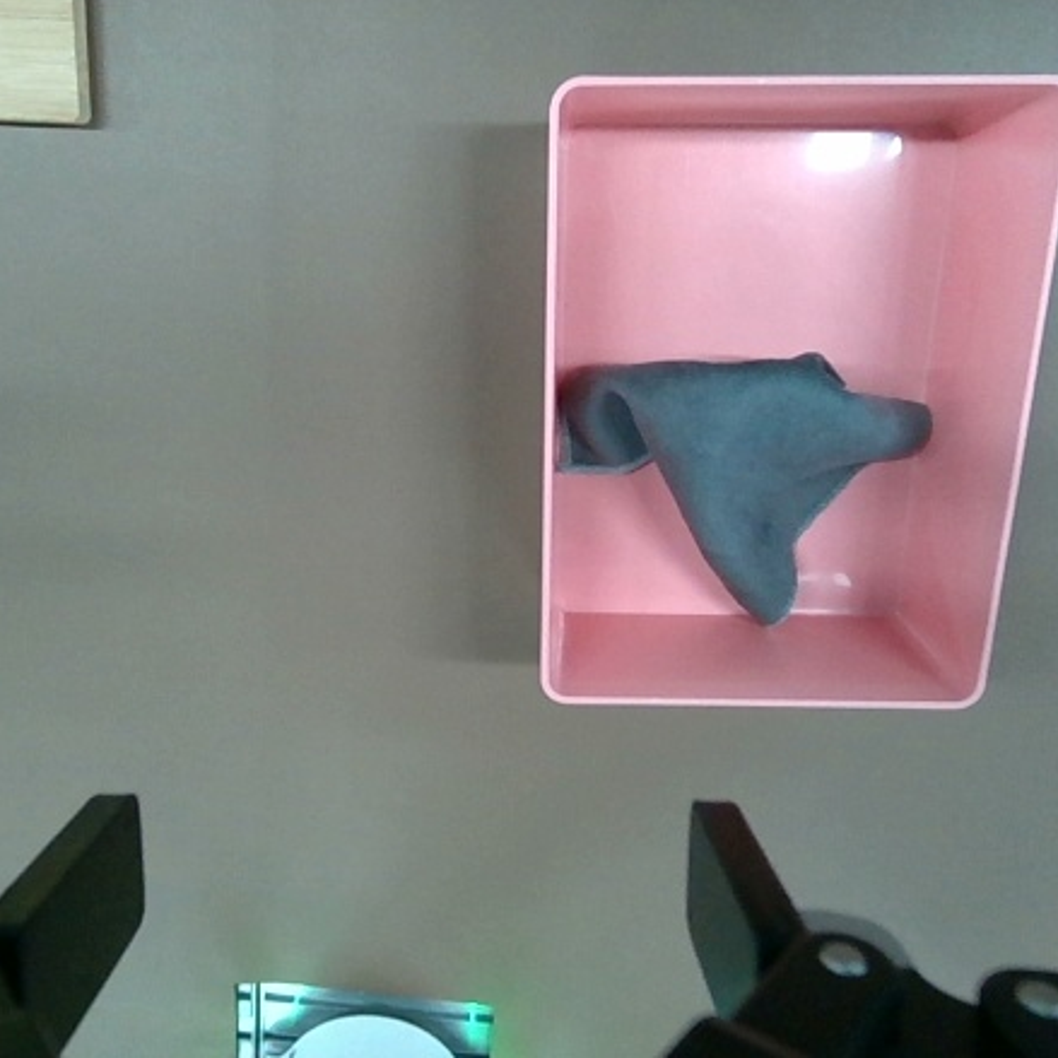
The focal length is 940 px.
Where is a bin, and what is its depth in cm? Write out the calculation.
Location: (794, 654)
Opposite edges: (546, 388), (1033, 394)
Span in the image = √((1033 - 546)² + (394 - 388)²) = 487 px
Real span ≈ 26.0 cm
Depth = focal length × real span / span in the image = 940 × 26.0 / 487 = 50.2 cm
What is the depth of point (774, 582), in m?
0.56
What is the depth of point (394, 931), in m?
0.68
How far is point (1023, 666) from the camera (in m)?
0.61
